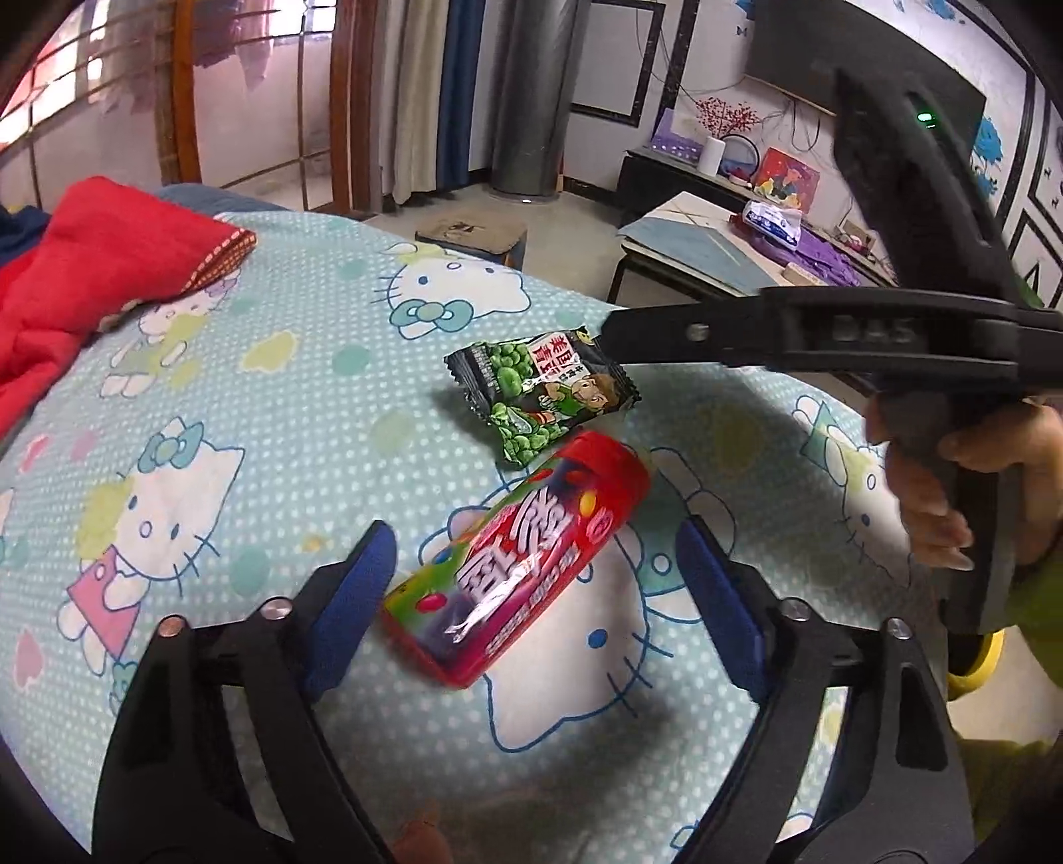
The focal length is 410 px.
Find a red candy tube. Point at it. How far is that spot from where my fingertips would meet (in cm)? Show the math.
Where the fingertips would meet: at (530, 530), depth: about 13.1 cm
Red candy tube: at (525, 557), depth: about 10.6 cm
Ahead = object depth - fingertip depth = 10.6 - 13.1 = -2.5 cm
Right of the fingertips: about -0.1 cm
Down from the fingertips: about 0.1 cm
Distance = sqrt(ahead^2 + right^2 + down^2) = sqrt((-2.5)^2 + (-0.1)^2 + 0.1^2) = 2.5 cm
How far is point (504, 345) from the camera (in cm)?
16.9
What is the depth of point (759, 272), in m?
0.748
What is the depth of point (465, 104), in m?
1.459
